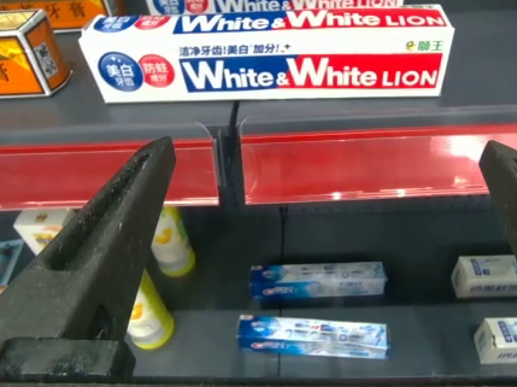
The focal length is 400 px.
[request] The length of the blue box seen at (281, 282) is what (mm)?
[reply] 201 millimetres
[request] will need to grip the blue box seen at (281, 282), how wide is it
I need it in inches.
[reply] 1.9 inches
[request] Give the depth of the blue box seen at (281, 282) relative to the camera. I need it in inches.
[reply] 23.1 inches
